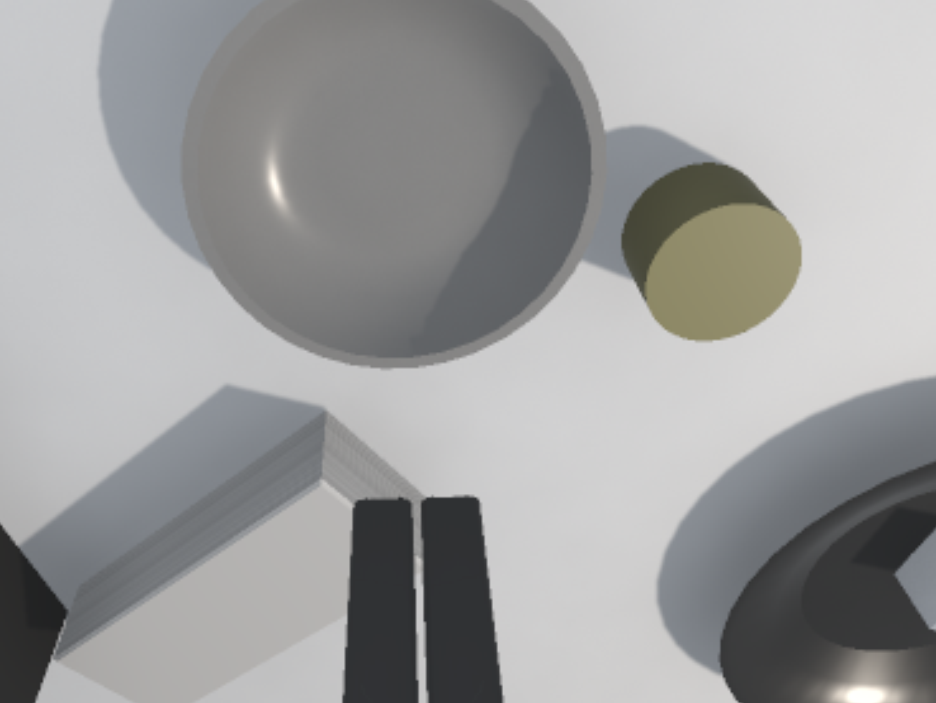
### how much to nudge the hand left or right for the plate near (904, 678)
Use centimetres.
18 centimetres right

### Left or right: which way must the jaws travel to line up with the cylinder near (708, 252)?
right

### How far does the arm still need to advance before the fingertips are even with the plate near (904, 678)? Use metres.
0.11 metres

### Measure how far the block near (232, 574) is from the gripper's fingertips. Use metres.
0.14 metres

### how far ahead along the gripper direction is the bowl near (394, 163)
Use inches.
4 inches

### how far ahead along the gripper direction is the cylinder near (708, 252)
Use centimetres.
9 centimetres

